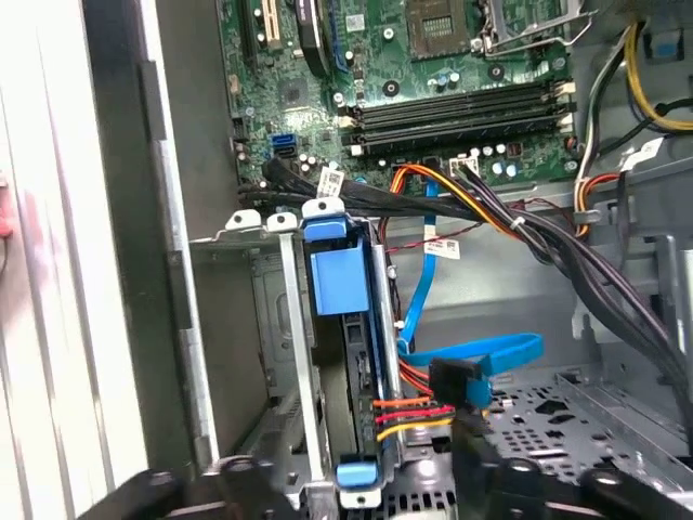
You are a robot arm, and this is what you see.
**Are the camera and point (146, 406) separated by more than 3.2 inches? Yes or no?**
yes

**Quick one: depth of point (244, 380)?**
10.9 inches

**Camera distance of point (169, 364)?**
6.6 inches

